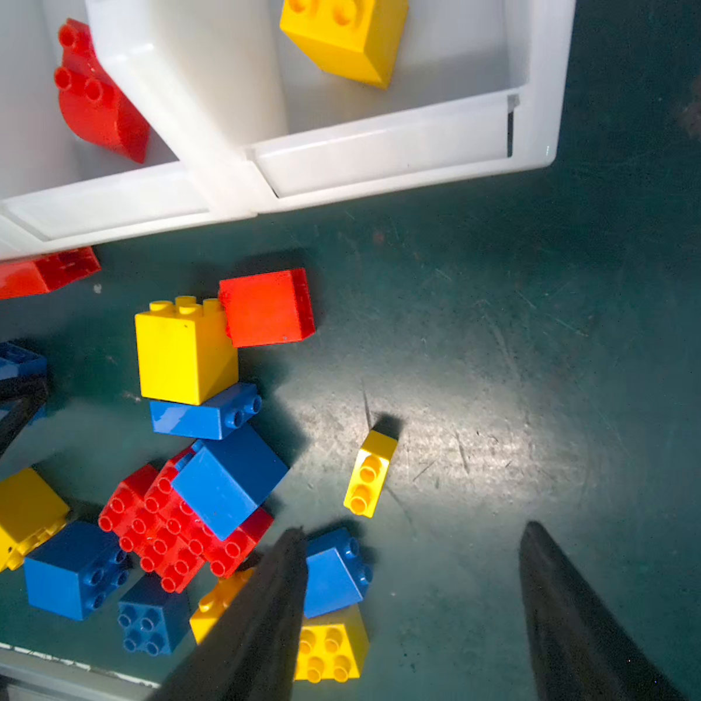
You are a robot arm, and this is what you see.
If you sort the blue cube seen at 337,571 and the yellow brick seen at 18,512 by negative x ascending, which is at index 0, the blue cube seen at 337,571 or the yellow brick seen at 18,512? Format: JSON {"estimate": "the blue cube"}
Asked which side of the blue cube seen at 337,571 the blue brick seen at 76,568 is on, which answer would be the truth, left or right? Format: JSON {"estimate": "left"}
